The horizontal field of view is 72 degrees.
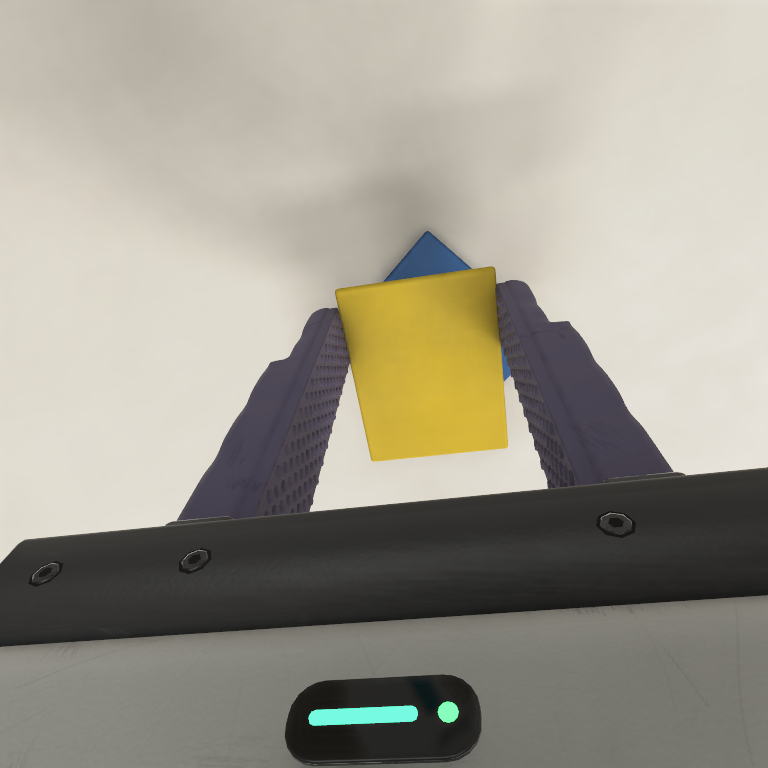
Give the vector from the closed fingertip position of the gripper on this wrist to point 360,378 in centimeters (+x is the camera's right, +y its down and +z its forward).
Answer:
(-2.3, 2.1, 0.9)

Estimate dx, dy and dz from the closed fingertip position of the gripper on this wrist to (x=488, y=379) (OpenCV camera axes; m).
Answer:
(0.028, 0.021, 0.006)

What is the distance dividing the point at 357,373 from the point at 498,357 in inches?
2.21

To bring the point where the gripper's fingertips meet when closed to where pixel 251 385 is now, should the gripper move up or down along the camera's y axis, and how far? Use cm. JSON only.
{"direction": "down", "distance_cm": 2.4}

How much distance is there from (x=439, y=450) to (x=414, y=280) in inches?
3.00

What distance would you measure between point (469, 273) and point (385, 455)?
8.7 centimetres

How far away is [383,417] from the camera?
224mm

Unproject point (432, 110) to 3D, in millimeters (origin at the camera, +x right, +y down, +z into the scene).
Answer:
(20, -112, 217)

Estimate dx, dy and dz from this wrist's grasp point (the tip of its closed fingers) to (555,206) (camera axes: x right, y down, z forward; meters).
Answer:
(0.061, -0.054, 0.025)

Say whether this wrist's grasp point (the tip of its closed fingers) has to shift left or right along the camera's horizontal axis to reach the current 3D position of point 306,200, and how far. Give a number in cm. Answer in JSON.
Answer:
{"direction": "left", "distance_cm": 4.8}

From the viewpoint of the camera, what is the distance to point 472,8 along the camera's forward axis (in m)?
0.20

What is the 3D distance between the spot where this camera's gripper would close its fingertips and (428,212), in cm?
6.1

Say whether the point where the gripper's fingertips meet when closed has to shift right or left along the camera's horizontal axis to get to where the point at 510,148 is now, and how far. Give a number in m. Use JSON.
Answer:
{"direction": "right", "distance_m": 0.039}

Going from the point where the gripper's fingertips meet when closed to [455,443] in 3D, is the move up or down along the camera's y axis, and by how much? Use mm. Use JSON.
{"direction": "down", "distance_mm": 49}

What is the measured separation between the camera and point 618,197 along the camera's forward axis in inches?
9.00

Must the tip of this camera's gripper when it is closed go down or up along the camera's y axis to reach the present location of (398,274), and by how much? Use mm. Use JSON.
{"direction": "up", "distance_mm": 28}

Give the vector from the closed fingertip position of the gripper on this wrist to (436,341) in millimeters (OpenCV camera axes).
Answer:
(6, 7, 0)

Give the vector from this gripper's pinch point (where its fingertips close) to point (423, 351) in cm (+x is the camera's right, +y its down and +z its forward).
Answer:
(0.2, 1.1, 0.2)

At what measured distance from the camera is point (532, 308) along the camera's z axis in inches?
6.59

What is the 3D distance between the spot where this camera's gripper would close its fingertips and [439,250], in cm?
5.2
